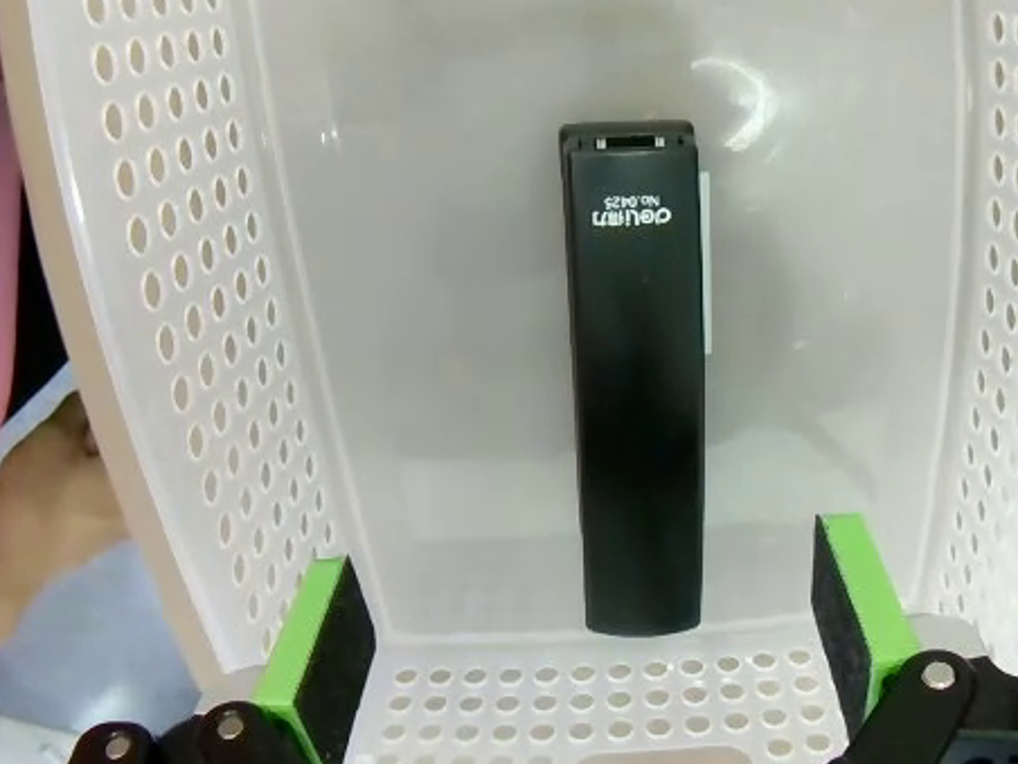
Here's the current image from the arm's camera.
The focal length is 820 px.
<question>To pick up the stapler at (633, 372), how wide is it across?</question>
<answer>2.8 cm</answer>
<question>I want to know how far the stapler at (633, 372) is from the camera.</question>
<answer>17.3 cm</answer>
